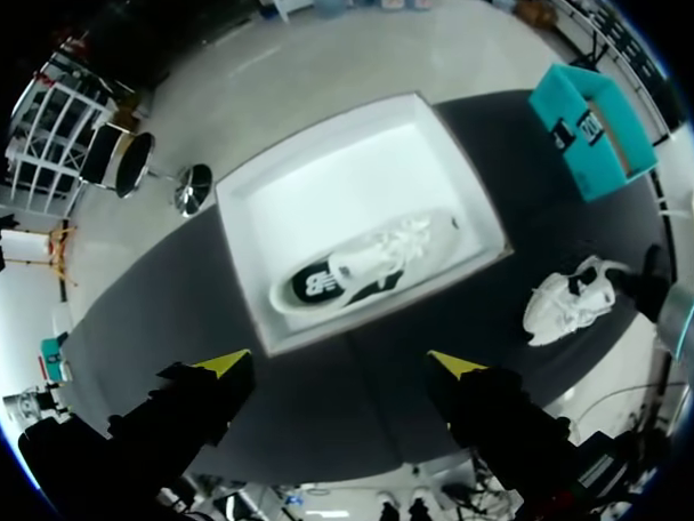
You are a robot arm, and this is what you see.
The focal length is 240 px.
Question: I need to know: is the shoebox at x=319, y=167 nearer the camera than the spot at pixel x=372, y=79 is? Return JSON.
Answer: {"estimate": true}

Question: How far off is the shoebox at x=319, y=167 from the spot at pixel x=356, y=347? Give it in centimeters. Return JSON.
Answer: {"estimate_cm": 33.2}

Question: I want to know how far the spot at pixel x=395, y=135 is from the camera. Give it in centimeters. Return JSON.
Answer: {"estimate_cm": 40.8}

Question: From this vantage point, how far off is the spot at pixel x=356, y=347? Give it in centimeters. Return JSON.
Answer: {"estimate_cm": 39.8}

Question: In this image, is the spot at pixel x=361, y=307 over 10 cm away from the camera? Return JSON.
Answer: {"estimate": true}

